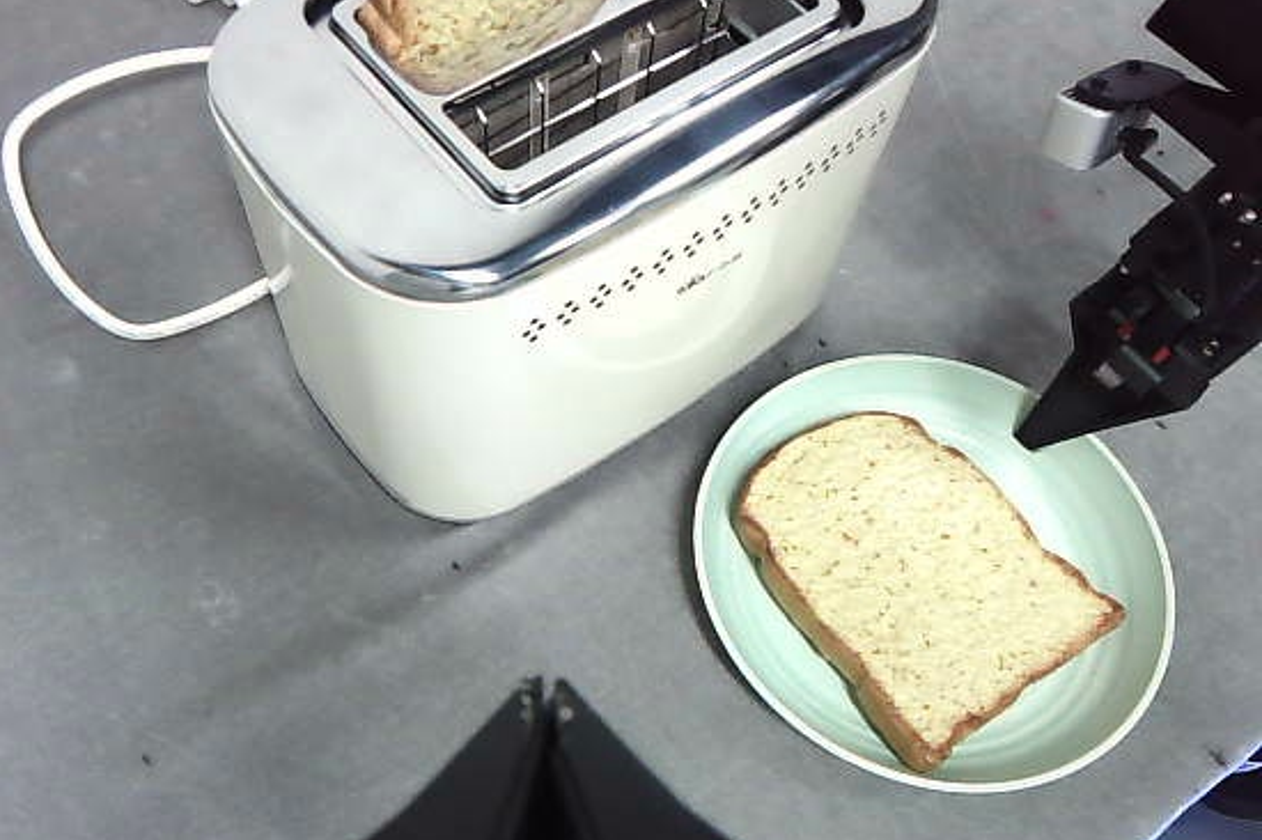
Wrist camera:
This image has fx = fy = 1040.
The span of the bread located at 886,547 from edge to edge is 0.141 m.
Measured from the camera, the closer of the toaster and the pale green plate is the toaster.
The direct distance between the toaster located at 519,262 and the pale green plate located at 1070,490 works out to 0.310 m.
